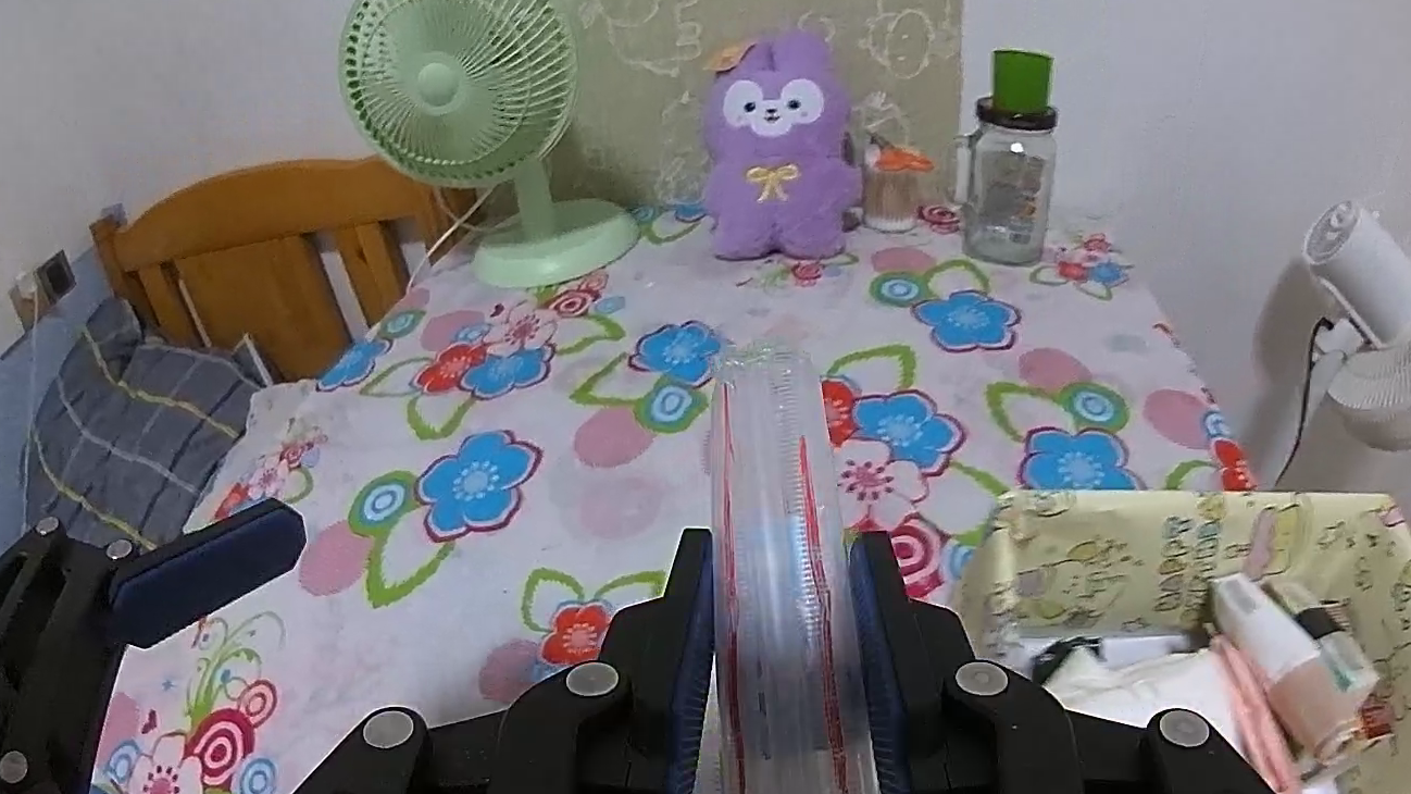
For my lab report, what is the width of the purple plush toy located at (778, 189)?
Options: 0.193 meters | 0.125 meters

0.125 meters

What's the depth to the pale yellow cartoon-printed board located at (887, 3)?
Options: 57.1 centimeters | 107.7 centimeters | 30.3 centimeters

57.1 centimeters

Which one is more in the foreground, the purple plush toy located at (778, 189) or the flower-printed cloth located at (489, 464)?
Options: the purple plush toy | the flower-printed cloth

the flower-printed cloth

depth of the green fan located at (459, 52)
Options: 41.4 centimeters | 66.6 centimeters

41.4 centimeters

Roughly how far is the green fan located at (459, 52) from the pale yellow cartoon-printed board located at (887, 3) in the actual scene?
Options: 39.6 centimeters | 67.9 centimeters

39.6 centimeters

